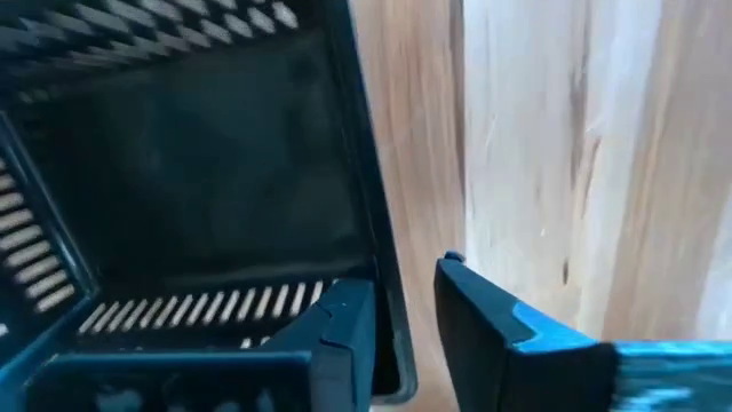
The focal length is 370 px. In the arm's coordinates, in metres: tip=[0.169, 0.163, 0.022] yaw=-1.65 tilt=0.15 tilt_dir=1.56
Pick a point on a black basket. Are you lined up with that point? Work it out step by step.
Black basket: at (196, 196)
Where the gripper would land: (415, 219)
Error right in the image ≈ -0.082 m
Error up in the image ≈ 0.010 m
Image right, in the arm's axes = (cos(yaw), sin(yaw)) = (cos(-1.65), sin(-1.65)) = (-0.079, -0.997)
Image up, in the arm's axes = (-sin(yaw), cos(yaw)) = (0.997, -0.079)
Move = error right × image right + error up × image up = -0.082 × (-0.079, -0.997) + 0.010 × (0.997, -0.079) = (0.016, 0.081) m
Target = tip + move = (0.169, 0.163) + (0.016, 0.081) = (0.185, 0.244) m
Distance to move = √(0.016² + 0.081²) = 0.083 m
Lined up (within 0.02 m)? 0.083 ≥ 0.02, so no
